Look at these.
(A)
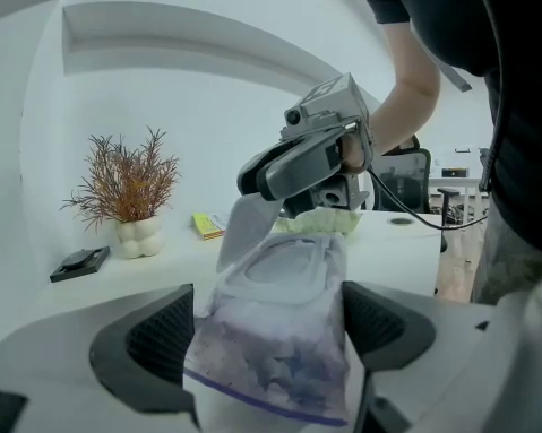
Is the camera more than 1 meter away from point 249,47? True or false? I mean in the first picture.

false

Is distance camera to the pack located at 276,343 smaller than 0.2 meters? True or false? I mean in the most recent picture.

true

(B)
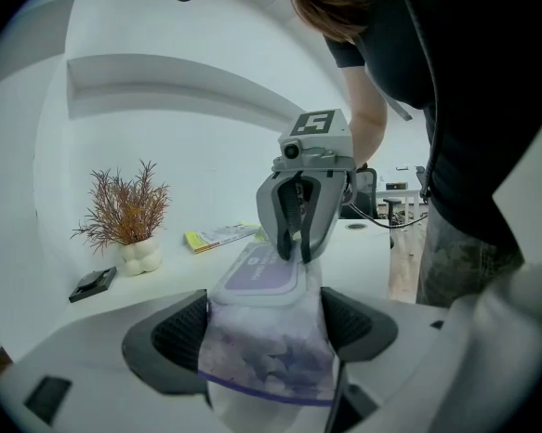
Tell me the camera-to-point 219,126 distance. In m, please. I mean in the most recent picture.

The depth is 0.588 meters.

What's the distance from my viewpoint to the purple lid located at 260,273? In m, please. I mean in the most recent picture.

Roughly 0.114 meters.

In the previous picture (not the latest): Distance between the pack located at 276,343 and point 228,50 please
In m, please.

Close to 0.875 meters.

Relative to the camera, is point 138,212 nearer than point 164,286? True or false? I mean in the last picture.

false

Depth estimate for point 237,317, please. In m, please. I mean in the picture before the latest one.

About 0.081 meters from the camera.

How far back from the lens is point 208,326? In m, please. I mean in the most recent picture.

About 0.082 meters from the camera.

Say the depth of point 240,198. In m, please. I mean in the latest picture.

Looks like 0.692 meters.

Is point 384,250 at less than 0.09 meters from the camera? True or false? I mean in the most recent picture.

false

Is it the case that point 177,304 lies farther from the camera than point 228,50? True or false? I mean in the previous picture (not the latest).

false

